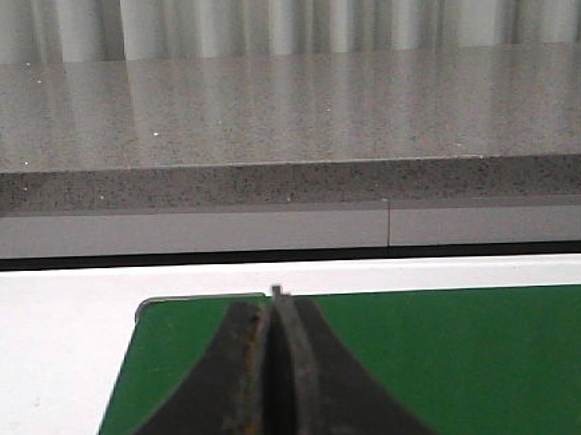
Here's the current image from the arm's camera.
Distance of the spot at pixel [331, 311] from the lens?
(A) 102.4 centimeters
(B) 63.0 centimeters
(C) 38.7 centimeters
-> C
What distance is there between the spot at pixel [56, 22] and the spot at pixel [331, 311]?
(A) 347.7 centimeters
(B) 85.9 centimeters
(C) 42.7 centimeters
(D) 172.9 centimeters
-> B
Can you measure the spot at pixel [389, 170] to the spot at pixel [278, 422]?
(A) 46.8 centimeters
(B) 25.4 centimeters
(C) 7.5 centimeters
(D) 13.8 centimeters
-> A
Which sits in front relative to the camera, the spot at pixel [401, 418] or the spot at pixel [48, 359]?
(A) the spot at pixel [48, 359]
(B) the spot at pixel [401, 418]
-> B
